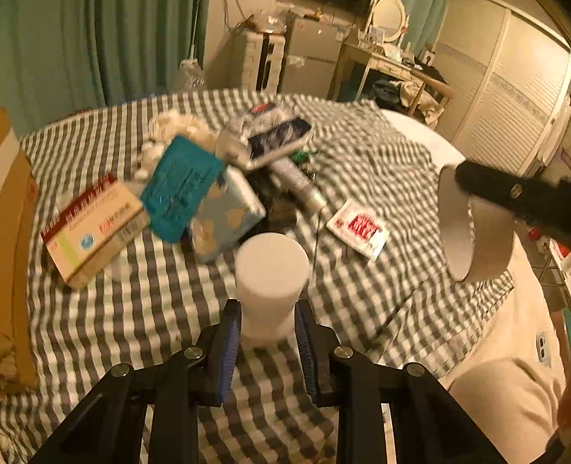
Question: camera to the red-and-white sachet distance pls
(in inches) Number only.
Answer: 9.8

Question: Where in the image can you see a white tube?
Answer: 296,180

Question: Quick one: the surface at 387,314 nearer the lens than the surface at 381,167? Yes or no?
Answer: yes

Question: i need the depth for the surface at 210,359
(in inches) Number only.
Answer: 2.8

